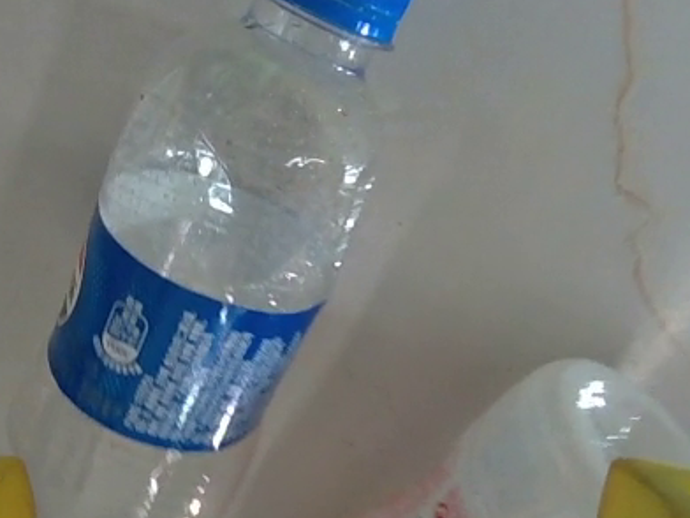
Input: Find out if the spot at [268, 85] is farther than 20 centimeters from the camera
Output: Nope.
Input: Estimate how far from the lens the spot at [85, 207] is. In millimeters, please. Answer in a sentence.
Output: The spot at [85, 207] appears at a camera distance of 190 millimeters.
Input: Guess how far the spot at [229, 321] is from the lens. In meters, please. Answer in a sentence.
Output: From the lens, the spot at [229, 321] is about 0.136 meters away.
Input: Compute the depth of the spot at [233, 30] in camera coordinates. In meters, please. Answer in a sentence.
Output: The camera is separated from the spot at [233, 30] by 0.133 meters.
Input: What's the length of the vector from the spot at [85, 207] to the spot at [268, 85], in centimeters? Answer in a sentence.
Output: The real-world distance between the spot at [85, 207] and the spot at [268, 85] is approximately 8.7 centimeters.
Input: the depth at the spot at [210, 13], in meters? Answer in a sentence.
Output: The spot at [210, 13] sits 0.164 meters from the camera.
